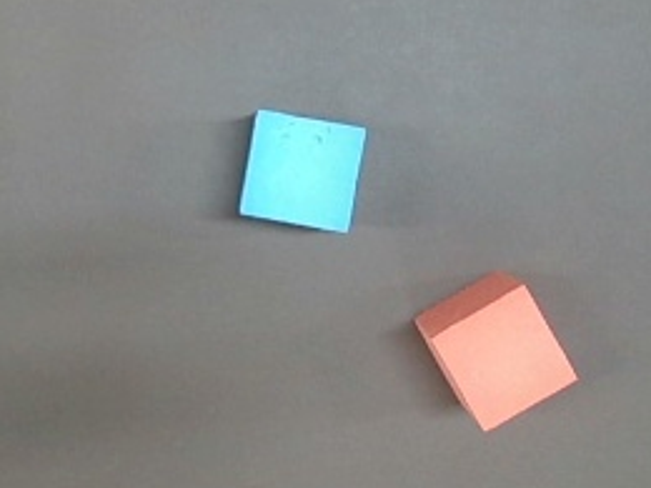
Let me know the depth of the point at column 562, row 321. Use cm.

approx. 62.1 centimetres

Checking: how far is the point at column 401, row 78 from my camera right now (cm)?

approx. 59.5 centimetres

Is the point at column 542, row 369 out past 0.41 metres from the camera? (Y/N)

Y

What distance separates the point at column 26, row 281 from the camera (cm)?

approx. 58.2 centimetres

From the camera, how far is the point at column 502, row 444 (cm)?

approx. 62.5 centimetres

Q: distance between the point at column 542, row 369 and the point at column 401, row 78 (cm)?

approx. 18.8 centimetres

